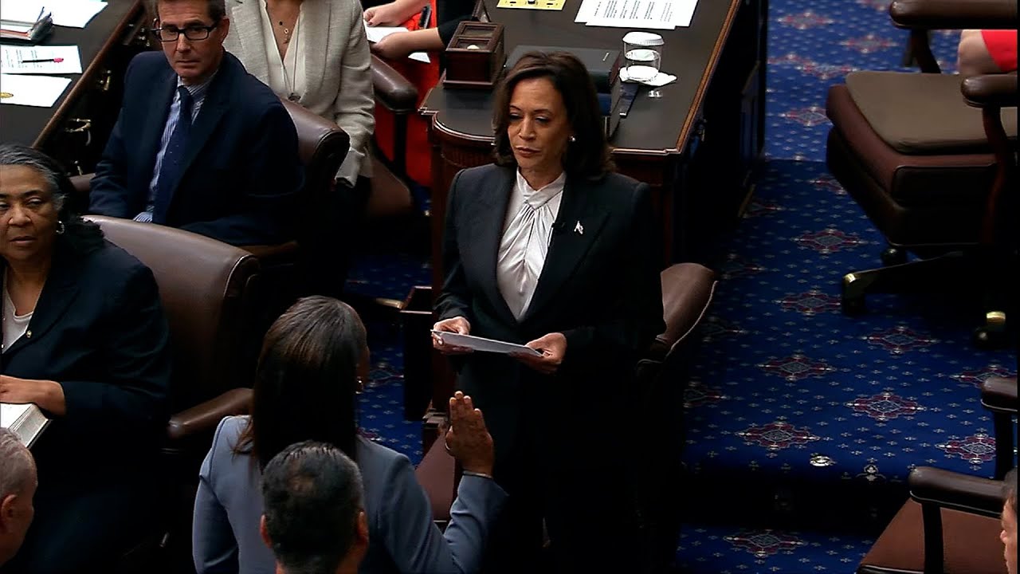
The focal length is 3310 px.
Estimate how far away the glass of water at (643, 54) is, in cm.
925.8
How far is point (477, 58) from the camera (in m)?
8.93
